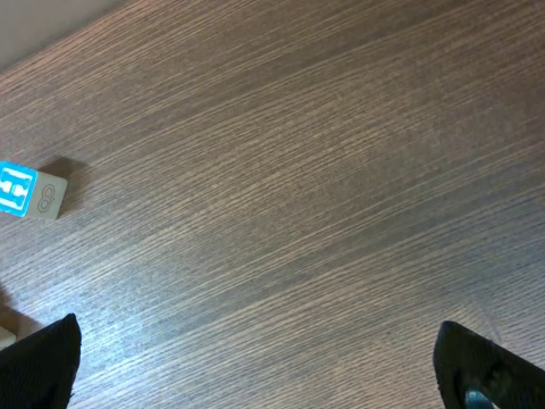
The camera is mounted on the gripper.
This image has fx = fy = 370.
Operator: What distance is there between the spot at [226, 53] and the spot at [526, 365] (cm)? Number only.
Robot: 23.9
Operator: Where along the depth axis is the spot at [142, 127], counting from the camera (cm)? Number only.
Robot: 25.2
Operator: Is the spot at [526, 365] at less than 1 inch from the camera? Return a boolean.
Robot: False
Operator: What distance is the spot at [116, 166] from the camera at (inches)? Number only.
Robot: 9.9
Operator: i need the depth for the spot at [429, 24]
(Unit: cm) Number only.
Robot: 23.9
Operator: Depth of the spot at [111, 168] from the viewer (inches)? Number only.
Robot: 9.9
